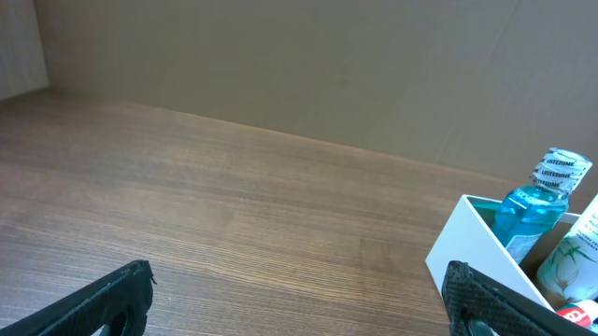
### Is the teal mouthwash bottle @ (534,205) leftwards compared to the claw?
No.

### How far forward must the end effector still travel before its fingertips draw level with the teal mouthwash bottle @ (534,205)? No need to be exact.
Roughly 15 centimeters ahead of the tips.

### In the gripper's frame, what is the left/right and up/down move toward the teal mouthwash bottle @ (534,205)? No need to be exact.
You'd move 21 centimeters right and 7 centimeters down.

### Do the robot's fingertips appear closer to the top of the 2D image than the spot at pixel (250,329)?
Yes.

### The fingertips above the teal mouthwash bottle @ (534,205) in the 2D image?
No.

